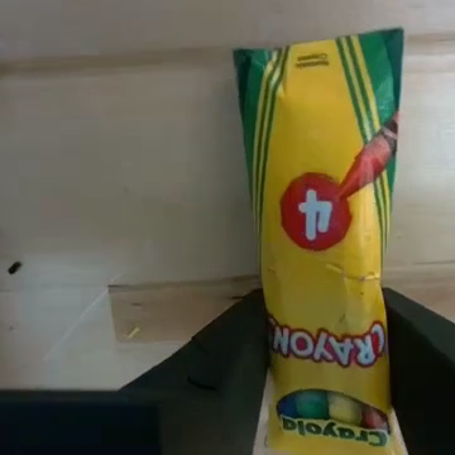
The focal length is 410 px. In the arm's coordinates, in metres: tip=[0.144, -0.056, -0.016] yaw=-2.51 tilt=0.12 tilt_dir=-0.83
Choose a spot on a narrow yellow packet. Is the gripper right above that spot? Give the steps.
Narrow yellow packet: at (321, 86)
Spot straight below the gripper: (324, 302)
Offset right in the image ≈ -0.002 m
Offset up in the image ≈ 0.053 m
Image right, in the arm's axes = (cos(yaw), sin(yaw)) = (cos(-2.51), sin(-2.51)) = (-0.807, -0.590)
Image up, in the arm's axes = (-sin(yaw), cos(yaw)) = (0.590, -0.807)
Move = offset right × image right + offset up × image up = -0.002 × (-0.807, -0.590) + 0.053 × (0.590, -0.807) = (0.033, -0.042) m
Goal = tip + move = (0.144, -0.056) + (0.033, -0.042) = (0.177, -0.098) m
Length of the move = √(0.033² + (-0.042)²) = 0.053 m
Lined up (within 0.02 m)? 0.053 ≥ 0.02, so no
